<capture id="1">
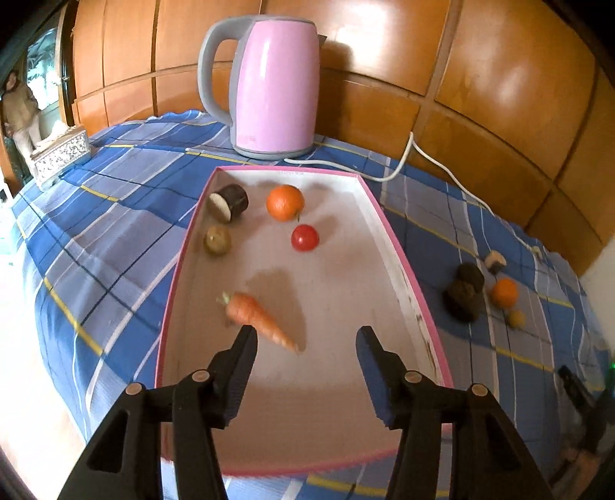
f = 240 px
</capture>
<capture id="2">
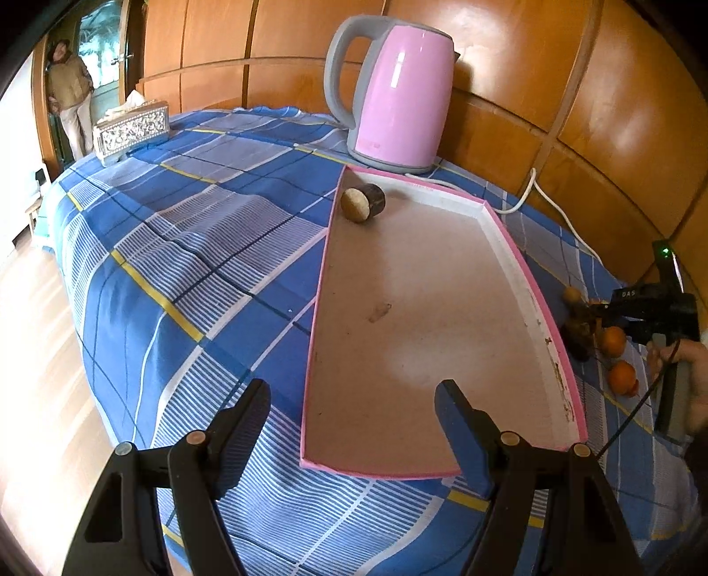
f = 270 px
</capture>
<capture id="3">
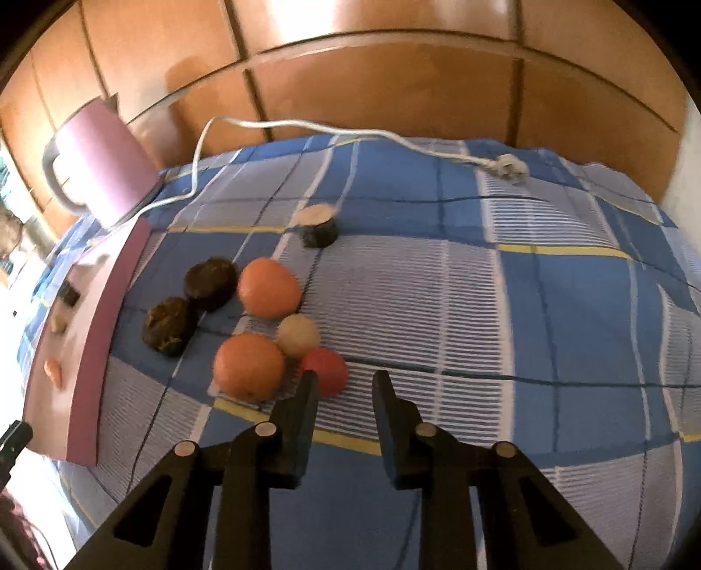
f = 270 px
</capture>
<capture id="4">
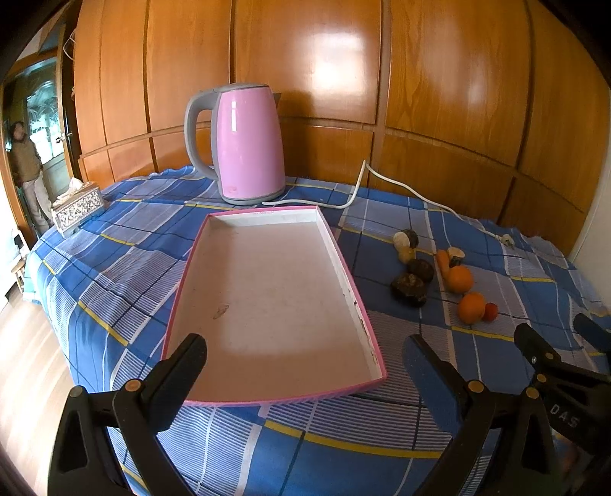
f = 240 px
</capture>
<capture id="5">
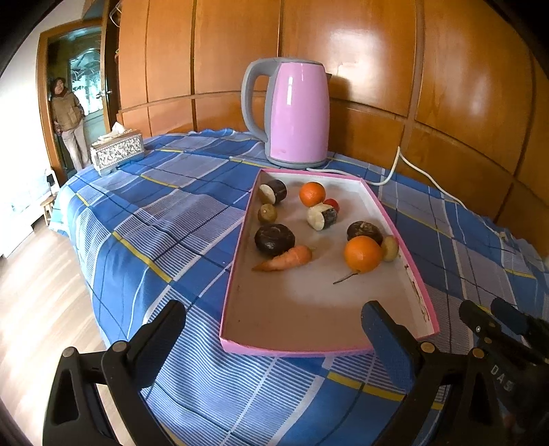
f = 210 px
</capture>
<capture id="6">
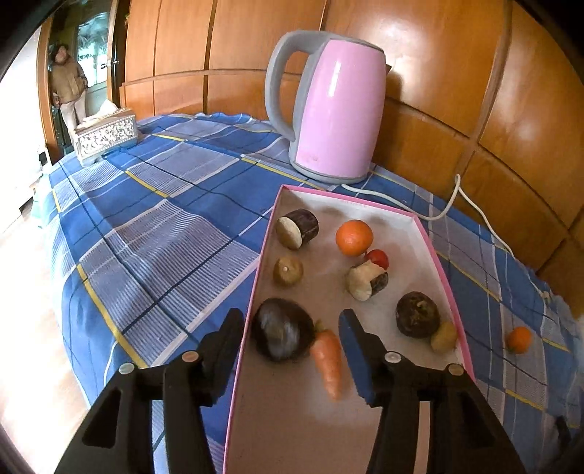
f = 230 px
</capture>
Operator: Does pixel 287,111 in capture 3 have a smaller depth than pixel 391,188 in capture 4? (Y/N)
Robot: Y
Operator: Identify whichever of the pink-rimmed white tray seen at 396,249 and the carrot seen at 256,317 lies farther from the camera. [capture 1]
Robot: pink-rimmed white tray
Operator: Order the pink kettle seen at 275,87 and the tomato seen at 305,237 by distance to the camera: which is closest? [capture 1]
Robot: tomato
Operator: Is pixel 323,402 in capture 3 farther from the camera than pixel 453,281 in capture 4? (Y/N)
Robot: N
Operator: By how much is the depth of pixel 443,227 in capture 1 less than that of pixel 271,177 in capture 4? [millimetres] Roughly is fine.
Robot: 129
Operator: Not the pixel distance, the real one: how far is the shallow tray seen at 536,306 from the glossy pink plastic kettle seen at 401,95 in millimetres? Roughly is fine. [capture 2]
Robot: 312
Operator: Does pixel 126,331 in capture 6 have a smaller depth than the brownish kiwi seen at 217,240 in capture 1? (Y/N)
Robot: Y
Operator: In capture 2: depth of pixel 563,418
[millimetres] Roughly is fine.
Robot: 147
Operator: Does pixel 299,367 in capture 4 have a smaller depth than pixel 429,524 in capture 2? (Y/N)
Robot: N
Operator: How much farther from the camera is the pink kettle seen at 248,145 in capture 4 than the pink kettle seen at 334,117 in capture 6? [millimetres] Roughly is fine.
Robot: 112
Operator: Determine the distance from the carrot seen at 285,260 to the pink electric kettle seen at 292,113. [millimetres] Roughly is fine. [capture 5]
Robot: 313
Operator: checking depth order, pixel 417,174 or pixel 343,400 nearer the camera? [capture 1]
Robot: pixel 343,400
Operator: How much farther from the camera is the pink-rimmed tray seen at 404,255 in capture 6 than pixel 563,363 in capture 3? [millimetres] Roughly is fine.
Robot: 125
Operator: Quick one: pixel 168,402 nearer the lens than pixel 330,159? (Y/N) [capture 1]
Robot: Y
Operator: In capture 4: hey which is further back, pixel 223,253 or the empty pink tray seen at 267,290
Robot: pixel 223,253
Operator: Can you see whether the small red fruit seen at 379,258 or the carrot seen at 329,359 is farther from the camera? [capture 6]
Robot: small red fruit
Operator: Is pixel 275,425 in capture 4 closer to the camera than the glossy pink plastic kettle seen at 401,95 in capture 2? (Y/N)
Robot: Y
